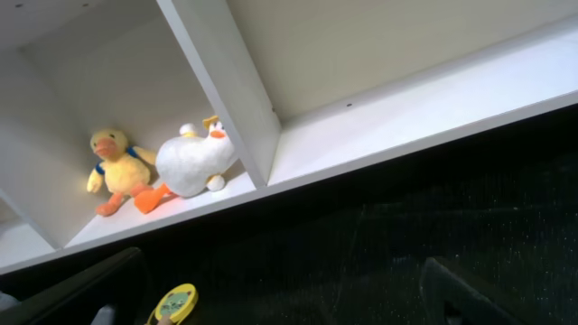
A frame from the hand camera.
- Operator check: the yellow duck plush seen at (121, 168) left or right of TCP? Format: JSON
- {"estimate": "left"}
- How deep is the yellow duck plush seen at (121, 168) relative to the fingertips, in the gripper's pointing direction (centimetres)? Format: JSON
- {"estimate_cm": 32.1}
